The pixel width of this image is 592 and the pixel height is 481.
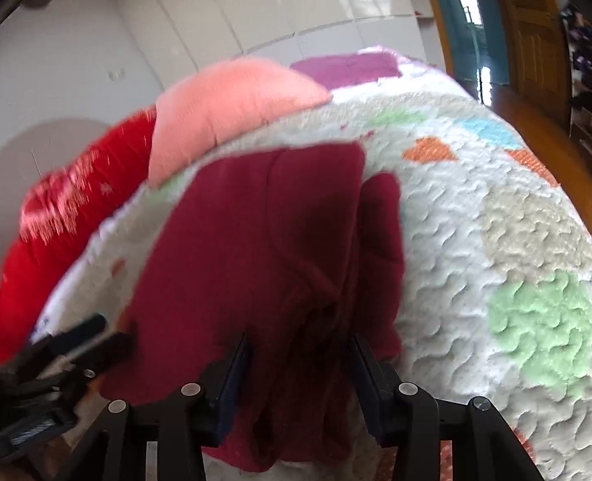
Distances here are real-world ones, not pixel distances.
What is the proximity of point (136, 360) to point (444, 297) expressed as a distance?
20.2cm

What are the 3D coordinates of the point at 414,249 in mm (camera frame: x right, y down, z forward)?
(83, 5, 169)

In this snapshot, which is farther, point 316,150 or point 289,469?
point 316,150

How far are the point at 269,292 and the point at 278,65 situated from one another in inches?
21.48

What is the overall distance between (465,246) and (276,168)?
0.151m

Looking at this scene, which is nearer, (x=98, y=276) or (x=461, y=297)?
(x=461, y=297)

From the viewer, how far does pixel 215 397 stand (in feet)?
0.219

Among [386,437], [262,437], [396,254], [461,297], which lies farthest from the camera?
[396,254]

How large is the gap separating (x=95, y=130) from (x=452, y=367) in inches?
79.33

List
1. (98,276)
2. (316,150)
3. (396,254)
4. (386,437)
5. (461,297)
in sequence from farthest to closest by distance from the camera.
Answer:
1. (98,276)
2. (316,150)
3. (396,254)
4. (461,297)
5. (386,437)

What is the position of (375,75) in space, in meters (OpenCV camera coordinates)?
(0.192, -0.412, 0.519)

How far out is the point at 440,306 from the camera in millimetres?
134

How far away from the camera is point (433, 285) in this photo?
0.476 ft

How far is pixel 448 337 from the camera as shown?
119 millimetres

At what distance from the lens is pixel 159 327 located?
5.60 inches

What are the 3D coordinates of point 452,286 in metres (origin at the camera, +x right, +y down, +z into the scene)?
(0.098, 0.026, 0.139)

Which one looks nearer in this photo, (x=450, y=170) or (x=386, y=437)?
(x=386, y=437)

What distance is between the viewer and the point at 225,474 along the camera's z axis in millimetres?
100

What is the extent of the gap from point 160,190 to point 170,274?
0.377 metres

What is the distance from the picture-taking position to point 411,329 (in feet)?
0.432

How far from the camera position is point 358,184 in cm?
16.4

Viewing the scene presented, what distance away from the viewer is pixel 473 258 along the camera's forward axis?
14.5cm

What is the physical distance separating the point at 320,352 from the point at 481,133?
31.7 centimetres
